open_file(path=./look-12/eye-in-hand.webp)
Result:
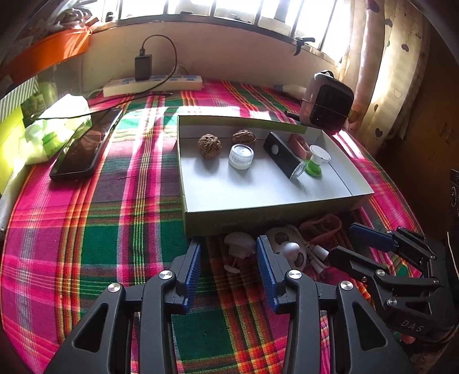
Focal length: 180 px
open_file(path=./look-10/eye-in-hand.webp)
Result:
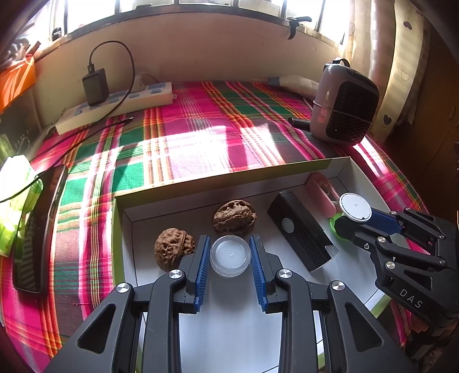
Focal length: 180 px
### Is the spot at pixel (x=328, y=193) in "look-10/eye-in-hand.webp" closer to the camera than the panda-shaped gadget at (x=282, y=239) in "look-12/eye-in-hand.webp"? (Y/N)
N

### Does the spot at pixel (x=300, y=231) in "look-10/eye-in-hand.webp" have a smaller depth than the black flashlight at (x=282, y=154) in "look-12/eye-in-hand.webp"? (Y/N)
Y

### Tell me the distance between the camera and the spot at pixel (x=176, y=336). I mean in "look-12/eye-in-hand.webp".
Roughly 9 cm

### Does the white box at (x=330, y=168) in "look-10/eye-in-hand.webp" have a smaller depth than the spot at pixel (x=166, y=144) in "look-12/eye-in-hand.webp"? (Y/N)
Y

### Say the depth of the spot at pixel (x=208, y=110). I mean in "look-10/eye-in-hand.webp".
Roughly 27 cm

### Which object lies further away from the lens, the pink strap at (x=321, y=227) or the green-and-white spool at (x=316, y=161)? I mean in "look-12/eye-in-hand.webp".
The green-and-white spool

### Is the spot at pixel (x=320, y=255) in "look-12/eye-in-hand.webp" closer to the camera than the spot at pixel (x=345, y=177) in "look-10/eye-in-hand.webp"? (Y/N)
Y

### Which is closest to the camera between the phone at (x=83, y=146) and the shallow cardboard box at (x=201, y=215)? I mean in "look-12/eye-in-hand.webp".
The shallow cardboard box

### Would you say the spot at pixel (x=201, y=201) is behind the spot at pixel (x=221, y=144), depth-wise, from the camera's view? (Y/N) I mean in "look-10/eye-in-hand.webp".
N

